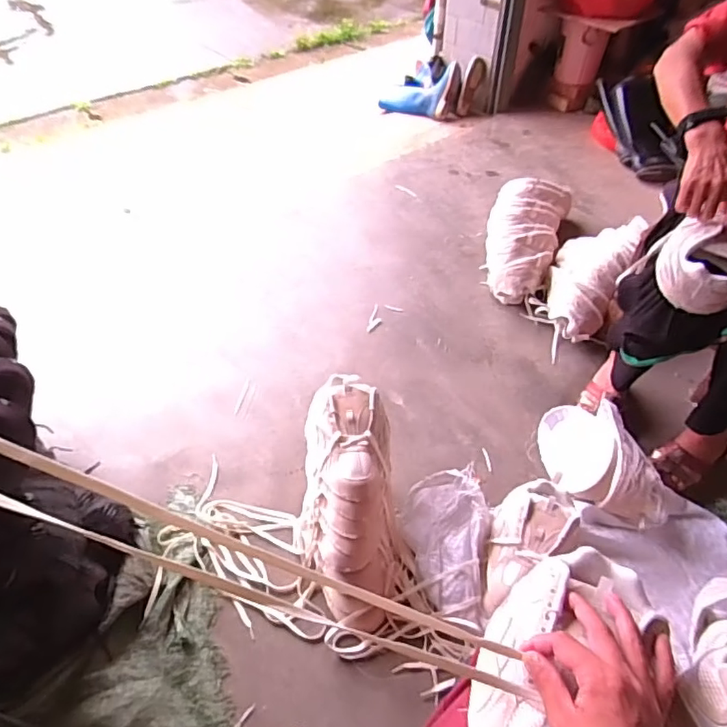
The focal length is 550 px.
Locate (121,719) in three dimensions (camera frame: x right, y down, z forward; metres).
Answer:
(-0.367, 0.540, 0.830)

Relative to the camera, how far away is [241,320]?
1.502m

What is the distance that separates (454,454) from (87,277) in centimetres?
118.5

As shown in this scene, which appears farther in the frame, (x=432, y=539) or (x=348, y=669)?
(x=432, y=539)

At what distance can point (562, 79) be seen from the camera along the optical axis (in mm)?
2261

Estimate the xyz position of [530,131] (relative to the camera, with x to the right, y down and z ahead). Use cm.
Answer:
(69.6, -97.1, 228.8)

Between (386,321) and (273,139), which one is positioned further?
(273,139)

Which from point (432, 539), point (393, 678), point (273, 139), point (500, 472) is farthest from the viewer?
point (273, 139)

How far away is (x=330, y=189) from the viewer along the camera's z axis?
1935mm

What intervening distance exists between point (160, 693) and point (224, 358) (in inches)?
29.73

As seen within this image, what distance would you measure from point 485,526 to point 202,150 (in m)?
1.882

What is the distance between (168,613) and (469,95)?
2.248 metres

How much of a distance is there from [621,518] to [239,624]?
72.8cm

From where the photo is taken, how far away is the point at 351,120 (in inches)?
92.87

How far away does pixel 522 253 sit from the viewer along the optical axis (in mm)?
1497

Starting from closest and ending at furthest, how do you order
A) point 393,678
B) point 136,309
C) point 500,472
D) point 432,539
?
point 393,678 → point 432,539 → point 500,472 → point 136,309

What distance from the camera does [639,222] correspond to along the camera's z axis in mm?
1544

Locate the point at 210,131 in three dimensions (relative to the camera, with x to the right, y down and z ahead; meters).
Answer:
(-0.662, -1.005, 2.369)

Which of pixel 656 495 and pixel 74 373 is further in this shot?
pixel 74 373

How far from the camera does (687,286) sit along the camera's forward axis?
0.863m

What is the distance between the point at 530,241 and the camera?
5.010 feet

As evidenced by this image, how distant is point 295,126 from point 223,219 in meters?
0.795

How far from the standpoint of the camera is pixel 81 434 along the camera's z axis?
1210 millimetres
